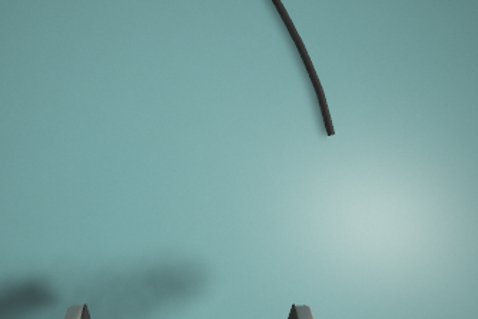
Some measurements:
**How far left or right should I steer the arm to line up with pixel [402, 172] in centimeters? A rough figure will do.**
About 10 cm to the right, I think.

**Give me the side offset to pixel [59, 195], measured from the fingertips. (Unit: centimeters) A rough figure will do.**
Probably 5 cm to the left.

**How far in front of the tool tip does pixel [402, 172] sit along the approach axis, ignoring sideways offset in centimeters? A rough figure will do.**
About 6 cm.

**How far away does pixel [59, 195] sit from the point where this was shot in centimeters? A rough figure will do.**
About 12 cm from the camera.

